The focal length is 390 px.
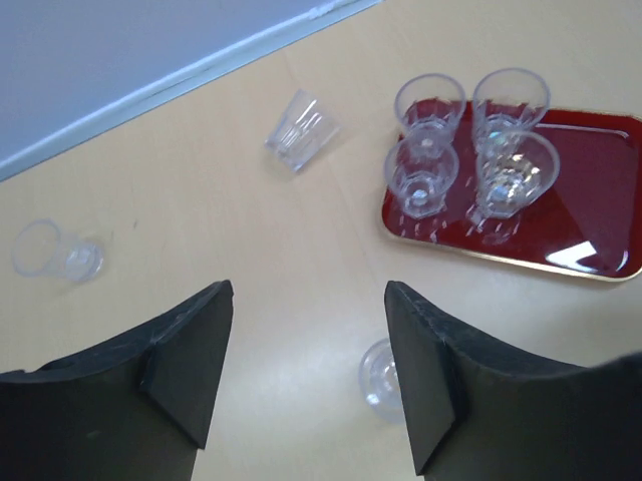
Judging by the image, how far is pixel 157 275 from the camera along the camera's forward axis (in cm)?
45.9

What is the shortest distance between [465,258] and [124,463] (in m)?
0.362

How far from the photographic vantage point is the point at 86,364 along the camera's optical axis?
7.3cm

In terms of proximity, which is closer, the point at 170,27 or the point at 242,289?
the point at 242,289

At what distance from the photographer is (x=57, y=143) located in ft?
1.853

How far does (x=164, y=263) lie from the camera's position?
46.2 centimetres

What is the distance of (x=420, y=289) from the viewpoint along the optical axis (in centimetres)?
38.8

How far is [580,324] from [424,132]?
229 mm

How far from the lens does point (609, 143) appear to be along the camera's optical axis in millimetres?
384

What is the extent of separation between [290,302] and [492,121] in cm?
28.4

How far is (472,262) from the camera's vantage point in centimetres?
38.4

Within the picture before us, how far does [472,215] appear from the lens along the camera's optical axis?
39.4cm

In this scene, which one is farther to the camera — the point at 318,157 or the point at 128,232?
the point at 128,232

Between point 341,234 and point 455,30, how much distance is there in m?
0.284

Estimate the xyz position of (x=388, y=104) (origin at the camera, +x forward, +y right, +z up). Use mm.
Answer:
(456, 76, 165)

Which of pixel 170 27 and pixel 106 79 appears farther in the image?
pixel 106 79

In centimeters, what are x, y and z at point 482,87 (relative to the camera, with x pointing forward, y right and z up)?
(41.1, 16.7, 16.8)

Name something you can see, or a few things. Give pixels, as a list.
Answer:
- tipped glass (299,130)
